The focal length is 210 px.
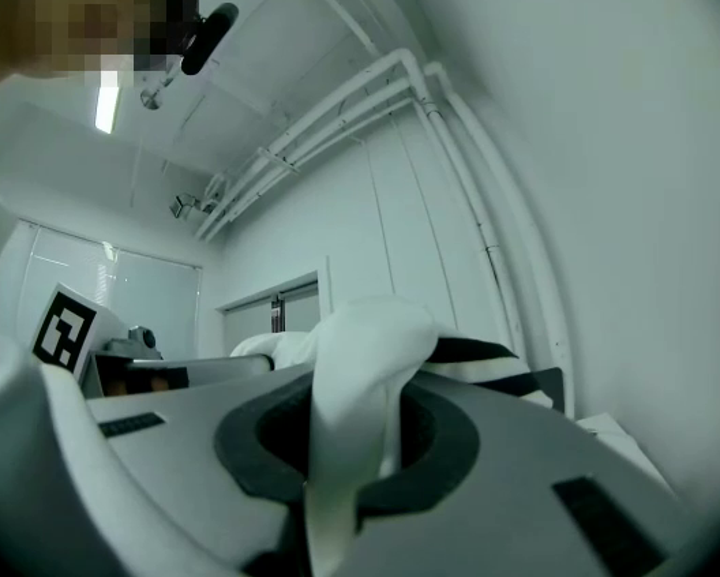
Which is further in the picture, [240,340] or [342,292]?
[240,340]

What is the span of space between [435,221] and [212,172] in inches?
118.75

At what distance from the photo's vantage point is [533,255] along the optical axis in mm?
720

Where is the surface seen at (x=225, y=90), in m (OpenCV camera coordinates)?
(-1.337, -1.891, 1.241)

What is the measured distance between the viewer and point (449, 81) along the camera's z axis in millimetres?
902

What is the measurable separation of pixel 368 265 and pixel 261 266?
1.328m

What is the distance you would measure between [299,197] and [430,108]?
53.23 inches

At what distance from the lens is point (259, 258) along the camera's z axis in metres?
2.065

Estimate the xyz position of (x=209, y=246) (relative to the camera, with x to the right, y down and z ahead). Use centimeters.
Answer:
(-226.9, -57.9, 264.0)

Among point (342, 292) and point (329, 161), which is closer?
point (342, 292)

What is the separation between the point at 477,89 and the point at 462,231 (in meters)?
1.073

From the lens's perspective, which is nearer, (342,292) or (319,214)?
(342,292)

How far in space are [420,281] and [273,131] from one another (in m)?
2.302

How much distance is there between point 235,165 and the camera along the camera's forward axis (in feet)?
7.204

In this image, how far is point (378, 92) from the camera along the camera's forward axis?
103.6 cm

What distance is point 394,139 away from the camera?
1246 mm

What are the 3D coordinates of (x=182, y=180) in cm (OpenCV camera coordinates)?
(-260.8, -148.3, 216.6)

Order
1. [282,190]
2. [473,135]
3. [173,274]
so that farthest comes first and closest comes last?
[173,274] > [282,190] > [473,135]

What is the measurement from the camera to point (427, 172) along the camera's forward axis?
3.600ft

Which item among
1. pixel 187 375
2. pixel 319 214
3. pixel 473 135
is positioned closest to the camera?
pixel 187 375

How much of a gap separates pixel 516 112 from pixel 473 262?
2.832 feet

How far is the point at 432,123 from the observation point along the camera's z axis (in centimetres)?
102.5

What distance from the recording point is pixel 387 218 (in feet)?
4.038
